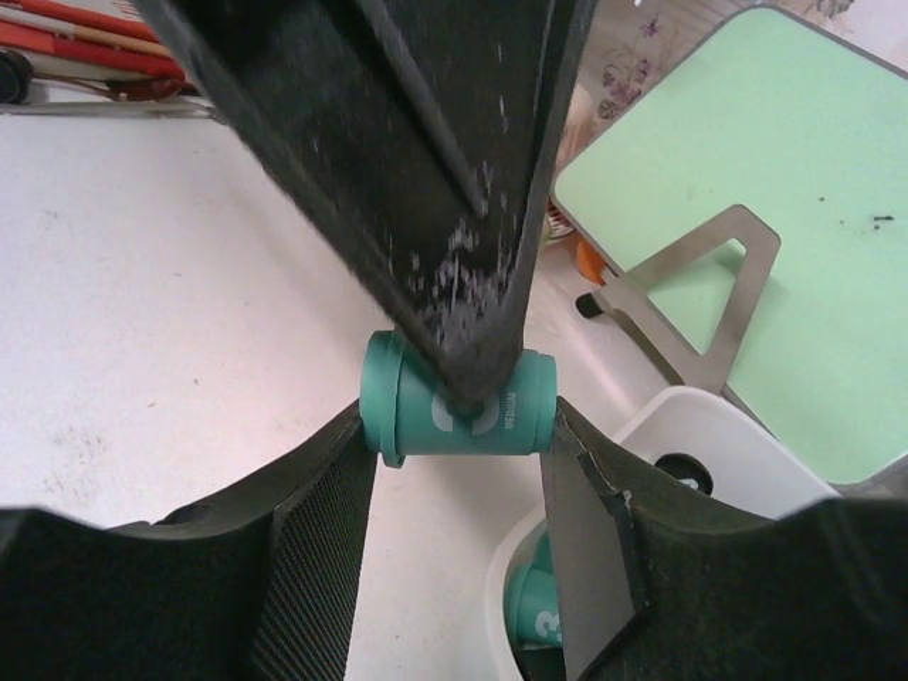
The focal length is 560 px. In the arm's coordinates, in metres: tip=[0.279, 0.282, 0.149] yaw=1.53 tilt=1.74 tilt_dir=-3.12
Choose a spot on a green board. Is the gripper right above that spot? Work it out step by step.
Green board: pixel (776, 121)
Going straight down, the gripper lands at: (326, 621)
Offset right in the image ~ 0.245 m
Offset up in the image ~ 0.333 m
Image right, in the arm's axes = (cos(yaw), sin(yaw)) = (cos(1.53), sin(1.53)) = (0.041, 0.999)
Image up, in the arm's axes = (-sin(yaw), cos(yaw)) = (-0.999, 0.041)
Move = offset right * image right + offset up * image up = 0.245 * (0.041, 0.999) + 0.333 * (-0.999, 0.041) = (-0.323, 0.258) m
New position = tip + move = (0.279, 0.282) + (-0.323, 0.258) = (-0.044, 0.540) m
Distance to move = sqrt((-0.323)**2 + 0.258**2) = 0.413 m
Lined up (within 0.02 m)? 0.413 >= 0.02, so no
